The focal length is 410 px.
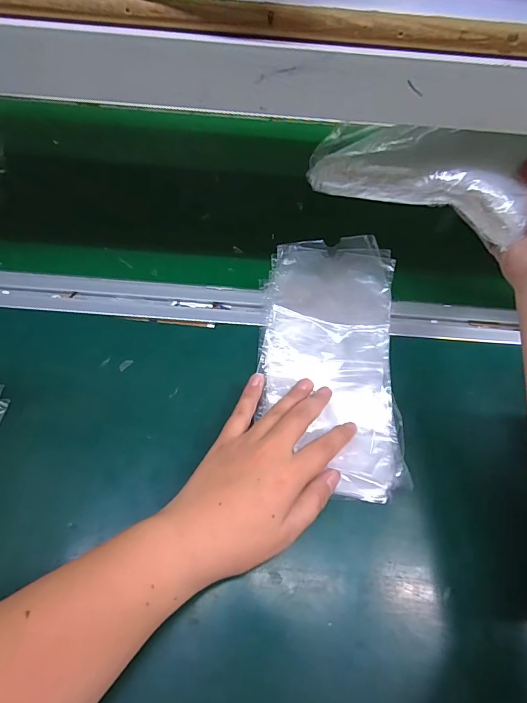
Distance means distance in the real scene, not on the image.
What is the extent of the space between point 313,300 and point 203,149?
12.28 inches

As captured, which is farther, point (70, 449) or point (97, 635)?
point (70, 449)

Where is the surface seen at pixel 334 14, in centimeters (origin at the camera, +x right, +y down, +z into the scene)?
(3.8, -17.8, 21.8)

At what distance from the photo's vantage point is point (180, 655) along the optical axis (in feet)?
0.85

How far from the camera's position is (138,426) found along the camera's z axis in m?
0.34

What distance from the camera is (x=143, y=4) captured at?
0.22 metres

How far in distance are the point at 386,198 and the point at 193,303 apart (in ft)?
0.66

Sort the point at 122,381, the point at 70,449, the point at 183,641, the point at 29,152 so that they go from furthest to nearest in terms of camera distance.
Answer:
the point at 29,152
the point at 122,381
the point at 70,449
the point at 183,641

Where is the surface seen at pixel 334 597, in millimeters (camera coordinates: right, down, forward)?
(48, 167, 281)

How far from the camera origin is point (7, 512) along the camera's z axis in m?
0.30

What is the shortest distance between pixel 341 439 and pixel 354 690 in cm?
15.4

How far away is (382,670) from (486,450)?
18.6cm

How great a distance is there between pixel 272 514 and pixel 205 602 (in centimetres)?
8.1

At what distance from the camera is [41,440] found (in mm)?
320

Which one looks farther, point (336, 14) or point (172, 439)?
point (172, 439)

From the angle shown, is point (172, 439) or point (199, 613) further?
point (172, 439)

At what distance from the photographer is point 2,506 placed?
299 mm

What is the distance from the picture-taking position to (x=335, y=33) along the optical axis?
0.22 m

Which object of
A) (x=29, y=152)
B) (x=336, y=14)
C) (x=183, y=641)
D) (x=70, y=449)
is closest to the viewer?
(x=336, y=14)

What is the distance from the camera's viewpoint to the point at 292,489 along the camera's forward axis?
264 mm

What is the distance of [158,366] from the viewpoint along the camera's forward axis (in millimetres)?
365

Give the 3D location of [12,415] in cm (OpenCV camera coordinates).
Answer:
(-20.0, 5.1, 32.9)

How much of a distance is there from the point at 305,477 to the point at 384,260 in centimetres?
19.2
